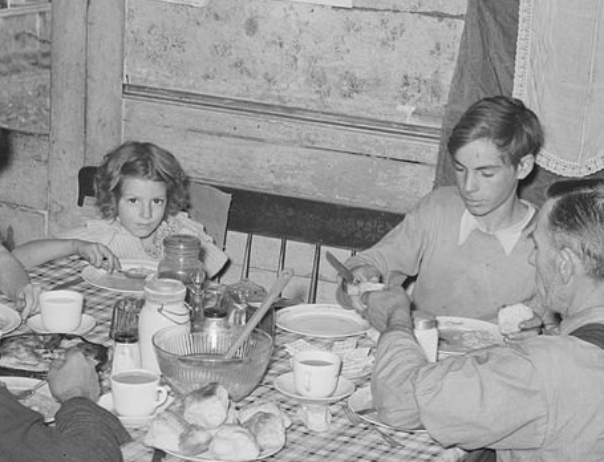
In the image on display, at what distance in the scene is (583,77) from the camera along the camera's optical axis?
435 centimetres

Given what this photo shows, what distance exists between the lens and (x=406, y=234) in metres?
4.33

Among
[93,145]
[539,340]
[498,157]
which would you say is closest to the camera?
[539,340]

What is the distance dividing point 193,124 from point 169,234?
648mm

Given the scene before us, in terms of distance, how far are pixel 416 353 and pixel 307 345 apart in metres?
0.63

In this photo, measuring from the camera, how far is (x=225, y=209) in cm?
474

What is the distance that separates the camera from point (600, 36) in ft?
14.1

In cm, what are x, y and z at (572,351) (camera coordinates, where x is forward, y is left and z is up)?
(288, -54, -24)

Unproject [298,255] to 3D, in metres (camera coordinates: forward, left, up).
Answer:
(4.93, 0.01, -0.09)

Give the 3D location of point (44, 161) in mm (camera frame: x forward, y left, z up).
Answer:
(5241, 951, 258)

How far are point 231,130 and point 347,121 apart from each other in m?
0.43

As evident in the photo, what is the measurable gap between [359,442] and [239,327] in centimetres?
51

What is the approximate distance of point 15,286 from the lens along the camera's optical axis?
13.1 ft

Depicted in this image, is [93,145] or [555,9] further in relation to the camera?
[93,145]

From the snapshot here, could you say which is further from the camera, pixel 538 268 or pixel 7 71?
pixel 7 71

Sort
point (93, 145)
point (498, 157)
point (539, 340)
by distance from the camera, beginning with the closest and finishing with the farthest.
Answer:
1. point (539, 340)
2. point (498, 157)
3. point (93, 145)

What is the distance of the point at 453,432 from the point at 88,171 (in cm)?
242

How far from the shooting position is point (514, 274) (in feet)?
13.8

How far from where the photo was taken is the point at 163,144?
5.06 metres

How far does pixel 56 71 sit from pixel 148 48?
373 mm

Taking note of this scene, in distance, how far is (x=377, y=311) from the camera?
12.4 feet

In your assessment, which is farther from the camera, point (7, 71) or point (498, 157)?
point (7, 71)

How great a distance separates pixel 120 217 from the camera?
448 cm
